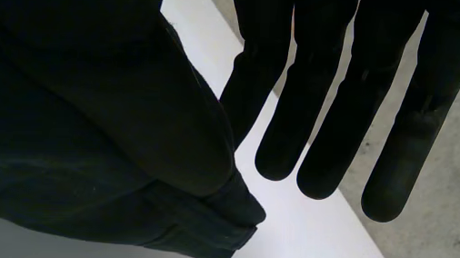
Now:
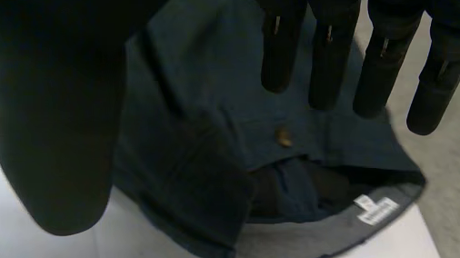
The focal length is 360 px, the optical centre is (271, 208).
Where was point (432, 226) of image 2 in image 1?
hidden
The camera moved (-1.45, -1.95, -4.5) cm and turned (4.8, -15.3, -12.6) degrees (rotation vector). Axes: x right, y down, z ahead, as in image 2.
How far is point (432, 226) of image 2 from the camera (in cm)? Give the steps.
In image 1: hidden, so can't triangulate
Estimated depth: about 59.3 cm
